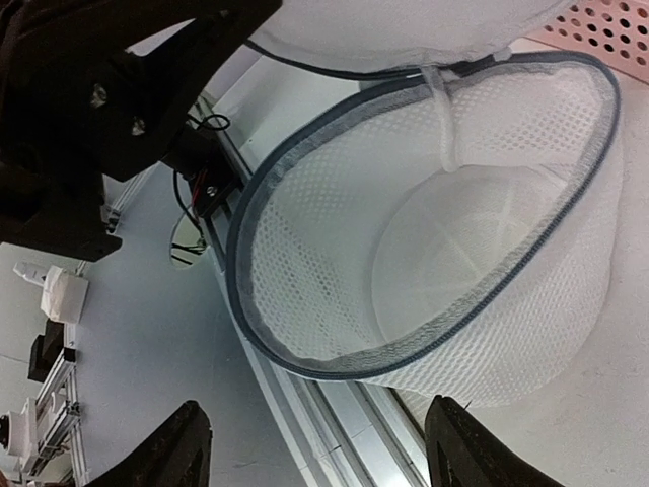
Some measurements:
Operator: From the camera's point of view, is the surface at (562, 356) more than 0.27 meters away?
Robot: No.
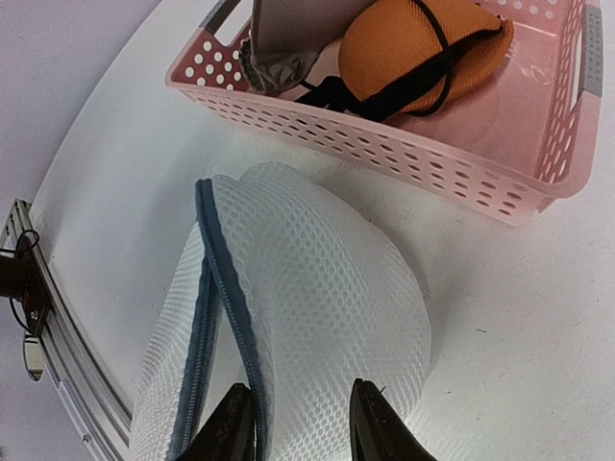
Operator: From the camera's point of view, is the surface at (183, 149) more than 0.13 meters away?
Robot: Yes.
